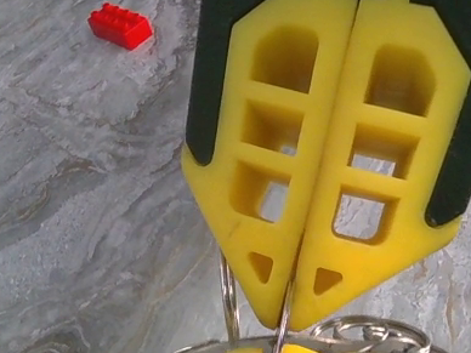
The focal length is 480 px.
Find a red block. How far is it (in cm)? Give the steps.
Position in the image: (125, 28)
Endpoints: (114, 42), (127, 10)
Size in the image = sqrt((127 - 114)^2 + (42 - 10)^2) = 35 px
Actual size ≈ 3.4 cm
Distance from the camera = focal length * actual size / size in the image = 480 * 3.4 / 35 = 46.6 cm
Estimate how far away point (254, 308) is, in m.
0.093
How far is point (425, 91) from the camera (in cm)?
8.1
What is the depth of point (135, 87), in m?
0.438
